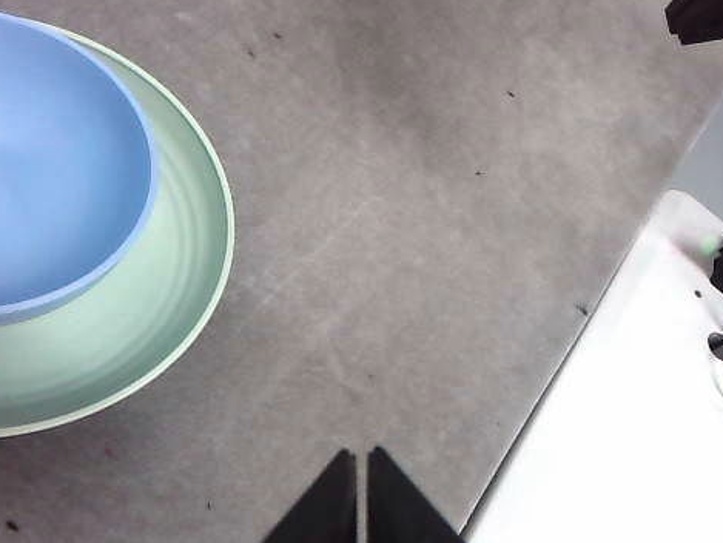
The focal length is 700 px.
Prompt: Depth of point <706, 102> from the viewer? Round it. Answer in a sentence.
Response: It's about 23 inches away.

Prompt: Find the depth of point <133, 269>. Round it. Answer in a sentence.
Response: The depth is 12 inches.

Prompt: So how far away from us is point <326, 298> in this picture? Round it. Answer in a sentence.
Response: Its depth is about 14 inches.

Prompt: Now find how far point <133, 269> is from point <26, 187>. Round it. Answer in a sentence.
Response: I'd say 2 inches.

Prompt: How far away from the viewer does point <541, 408> sit? Round it. Tell me briefly.
Response: Roughly 15 inches.

Prompt: Depth to point <712, 367>, please. Round it. Tell me briefly.
Response: Around 18 inches.

